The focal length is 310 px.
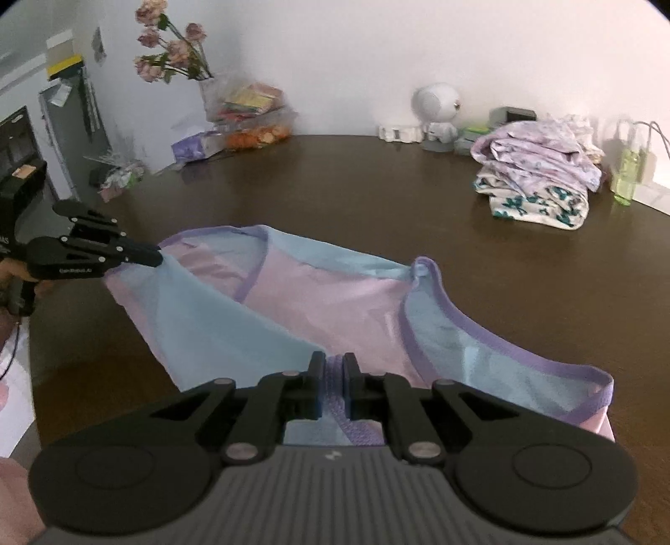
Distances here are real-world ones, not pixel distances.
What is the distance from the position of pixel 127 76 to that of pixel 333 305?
2.157m

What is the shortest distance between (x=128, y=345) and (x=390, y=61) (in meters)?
0.679

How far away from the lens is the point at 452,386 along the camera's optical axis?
8.5cm

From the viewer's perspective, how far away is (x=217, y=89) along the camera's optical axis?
2.340ft

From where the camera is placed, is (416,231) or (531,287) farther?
(416,231)

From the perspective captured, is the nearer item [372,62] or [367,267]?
[367,267]

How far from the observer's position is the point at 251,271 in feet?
1.034

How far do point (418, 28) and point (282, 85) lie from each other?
0.425 meters

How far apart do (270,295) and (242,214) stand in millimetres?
211

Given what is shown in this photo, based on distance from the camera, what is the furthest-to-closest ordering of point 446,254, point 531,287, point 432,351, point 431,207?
point 431,207 > point 446,254 > point 531,287 > point 432,351

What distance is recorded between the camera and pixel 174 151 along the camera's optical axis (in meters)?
0.805

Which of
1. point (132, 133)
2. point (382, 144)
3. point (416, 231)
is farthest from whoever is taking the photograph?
point (132, 133)

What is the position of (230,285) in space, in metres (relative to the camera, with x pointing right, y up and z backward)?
(-0.108, 0.000, -0.307)

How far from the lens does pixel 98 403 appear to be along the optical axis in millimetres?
212

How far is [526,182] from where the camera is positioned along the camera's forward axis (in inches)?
11.67

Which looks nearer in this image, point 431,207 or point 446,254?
point 446,254

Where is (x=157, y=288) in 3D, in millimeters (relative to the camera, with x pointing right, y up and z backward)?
(-208, -3, -323)

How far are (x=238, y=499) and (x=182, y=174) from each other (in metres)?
0.874

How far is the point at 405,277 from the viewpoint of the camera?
267mm

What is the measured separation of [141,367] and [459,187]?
0.441 metres

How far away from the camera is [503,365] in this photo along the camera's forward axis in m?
0.184

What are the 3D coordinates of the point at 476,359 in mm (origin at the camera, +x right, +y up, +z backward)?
(94, -50, -190)

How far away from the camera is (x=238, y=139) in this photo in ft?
2.496
